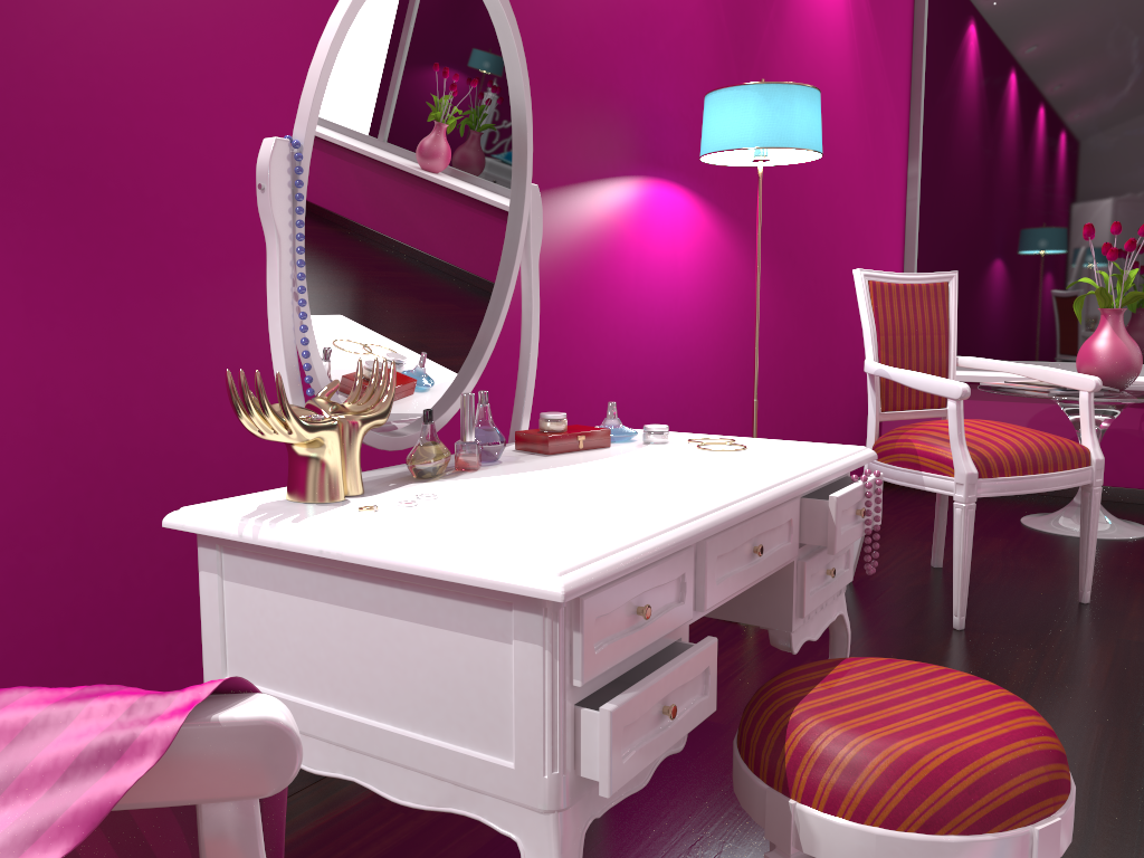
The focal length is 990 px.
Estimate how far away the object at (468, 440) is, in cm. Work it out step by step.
Edge pixels: (467, 393), (467, 470)
Actual size ≈ 9.8 cm
Size in pixels = 470 − 393 = 77 px
Depth = focal length × actual size / size in pixels = 990 × 9.8 / 77 = 126.0 cm
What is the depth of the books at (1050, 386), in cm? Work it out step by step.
Edge pixels: (1003, 382), (1117, 392)
Actual size ≈ 40.4 cm
Size in pixels = √((1117 − 1003)² + (392 − 382)²) = 114 px
Depth = focal length × actual size / size in pixels = 990 × 40.4 / 114 = 350.8 cm
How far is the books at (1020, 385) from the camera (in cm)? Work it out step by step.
Edge pixels: (978, 385), (1063, 386)
Actual size ≈ 30.4 cm
Size in pixels = √((1063 − 978)² + (386 − 385)²) = 85 px
Depth = focal length × actual size / size in pixels = 990 × 30.4 / 85 = 354.1 cm
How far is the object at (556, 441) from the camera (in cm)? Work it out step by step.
Edge pixels: (514, 444), (610, 435)
Actual size ≈ 14.0 cm
Size in pixels = √((610 − 514)² + (444 − 435)²) = 96 px
Depth = focal length × actual size / size in pixels = 990 × 14.0 / 96 = 144.4 cm
